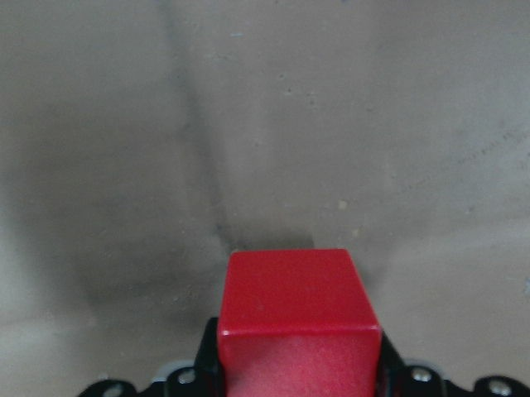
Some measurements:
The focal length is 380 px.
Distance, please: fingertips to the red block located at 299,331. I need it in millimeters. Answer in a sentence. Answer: From the fingertips, the distance to the red block located at 299,331 comes to 49 mm.
